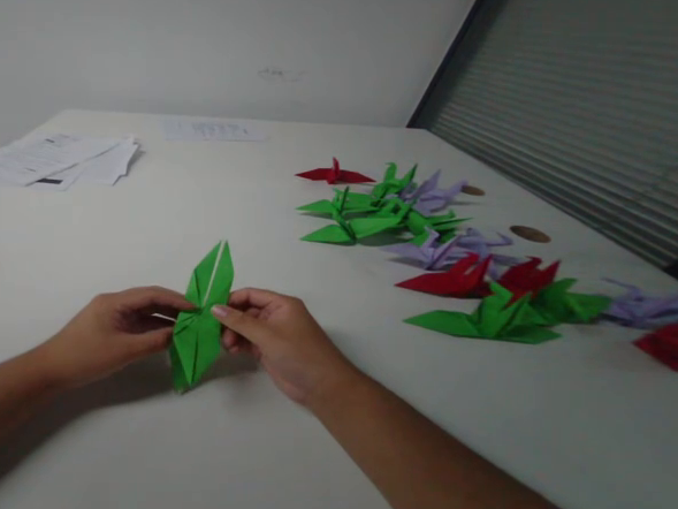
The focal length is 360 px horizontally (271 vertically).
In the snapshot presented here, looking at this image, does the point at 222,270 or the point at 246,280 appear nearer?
the point at 222,270

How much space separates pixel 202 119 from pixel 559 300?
2.881 ft

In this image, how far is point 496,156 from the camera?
1.042 metres

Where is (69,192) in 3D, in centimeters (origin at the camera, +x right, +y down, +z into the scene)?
(-45.7, -13.0, 51.9)

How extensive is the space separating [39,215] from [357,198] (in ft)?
1.783

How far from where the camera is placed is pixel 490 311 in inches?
21.03

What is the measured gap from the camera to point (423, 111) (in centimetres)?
124.2

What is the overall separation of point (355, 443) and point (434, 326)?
217mm

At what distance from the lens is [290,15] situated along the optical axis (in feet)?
3.287

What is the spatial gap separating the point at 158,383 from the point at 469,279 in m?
0.409

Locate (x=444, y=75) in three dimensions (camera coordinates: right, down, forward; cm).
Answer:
(31.0, -70.6, 116.8)

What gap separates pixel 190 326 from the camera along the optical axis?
33.5 centimetres

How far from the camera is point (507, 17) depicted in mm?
1021

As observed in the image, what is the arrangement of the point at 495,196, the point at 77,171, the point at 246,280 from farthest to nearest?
the point at 495,196 > the point at 77,171 > the point at 246,280

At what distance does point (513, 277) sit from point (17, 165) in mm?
851

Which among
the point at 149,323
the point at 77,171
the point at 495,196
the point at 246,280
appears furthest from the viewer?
the point at 495,196

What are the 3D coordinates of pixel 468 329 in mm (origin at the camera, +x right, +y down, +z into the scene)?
(131, 106, 536)

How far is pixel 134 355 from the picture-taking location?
0.951 feet

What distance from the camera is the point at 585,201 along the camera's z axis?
925 millimetres

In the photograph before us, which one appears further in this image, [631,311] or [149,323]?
[631,311]

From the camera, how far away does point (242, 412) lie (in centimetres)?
35.9

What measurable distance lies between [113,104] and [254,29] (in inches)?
22.01
